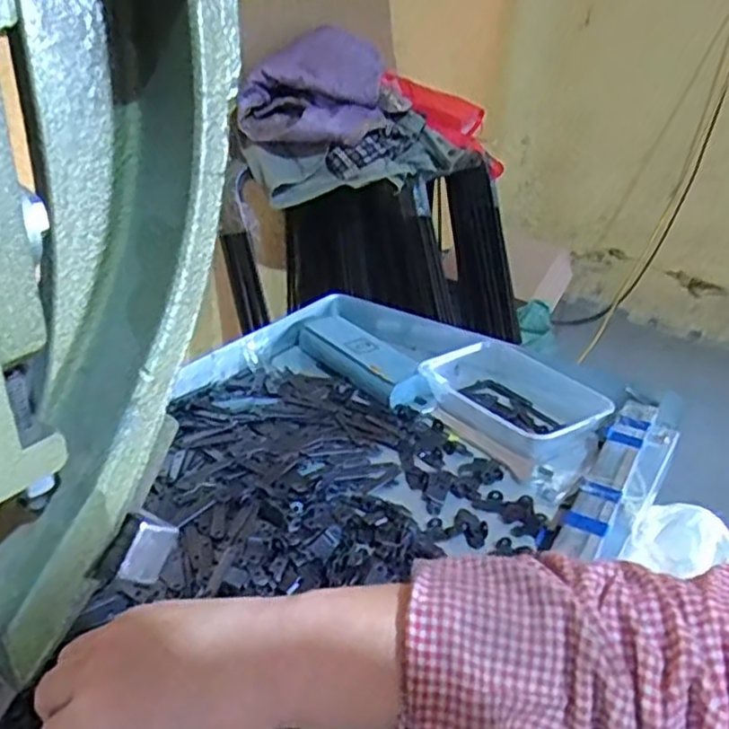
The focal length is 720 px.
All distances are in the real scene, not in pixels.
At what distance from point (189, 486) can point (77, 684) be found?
23.0cm

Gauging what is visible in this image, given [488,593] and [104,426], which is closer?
[104,426]

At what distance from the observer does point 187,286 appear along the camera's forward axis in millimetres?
227

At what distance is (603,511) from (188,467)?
0.32 m

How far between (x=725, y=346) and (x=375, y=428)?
230.3 cm

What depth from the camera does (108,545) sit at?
0.23 metres

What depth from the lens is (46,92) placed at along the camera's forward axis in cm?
20.2

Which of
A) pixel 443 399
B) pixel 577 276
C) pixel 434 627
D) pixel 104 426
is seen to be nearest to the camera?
pixel 104 426

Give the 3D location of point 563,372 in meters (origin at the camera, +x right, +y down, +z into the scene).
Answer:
(0.190, 0.007, 0.685)

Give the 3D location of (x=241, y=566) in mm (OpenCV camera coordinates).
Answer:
(-79, 131, 465)

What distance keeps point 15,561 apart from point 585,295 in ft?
8.56

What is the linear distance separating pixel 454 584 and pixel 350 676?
0.06 metres

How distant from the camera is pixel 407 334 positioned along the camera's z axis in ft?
2.69

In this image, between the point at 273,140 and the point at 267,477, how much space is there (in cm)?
112.4

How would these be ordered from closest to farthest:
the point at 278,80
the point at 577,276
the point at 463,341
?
1. the point at 463,341
2. the point at 278,80
3. the point at 577,276

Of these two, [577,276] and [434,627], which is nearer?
[434,627]

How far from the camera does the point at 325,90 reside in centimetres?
146.1

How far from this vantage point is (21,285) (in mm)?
183

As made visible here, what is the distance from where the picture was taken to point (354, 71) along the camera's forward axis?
1.44 m

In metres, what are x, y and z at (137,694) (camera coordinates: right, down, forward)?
(-0.094, 0.137, 0.298)

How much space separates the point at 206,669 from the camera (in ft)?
0.99

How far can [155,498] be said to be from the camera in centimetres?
52.9

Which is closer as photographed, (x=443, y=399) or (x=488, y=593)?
(x=488, y=593)
